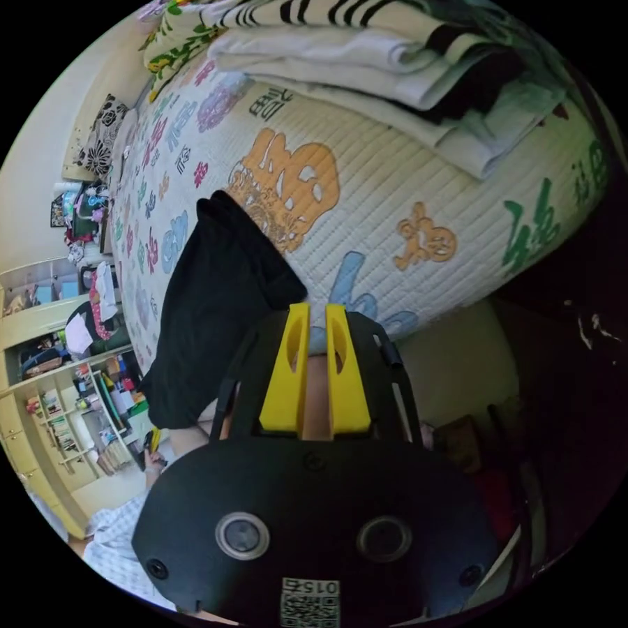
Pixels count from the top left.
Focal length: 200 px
The estimated depth of the surface at (492, 251) from the camera is 14.5 cm.
From the camera's viewpoint, the farther of the surface at (209, 167) and the surface at (367, 213) is the surface at (209, 167).
A string stretched from the surface at (492, 251) to the surface at (209, 167) would measure 44.9 cm.
The camera sees the surface at (236, 242) at a depth of 26.5 cm.
The surface at (207, 295) lies at roughly 32.5 cm from the camera.
distance from the surface at (370, 286) to the surface at (236, 242) is roughly 20.0 cm
Straight-line distance, the surface at (367, 213) to the surface at (207, 295): 29.4 cm.
The surface at (370, 286) lies at roughly 20.4 cm from the camera.
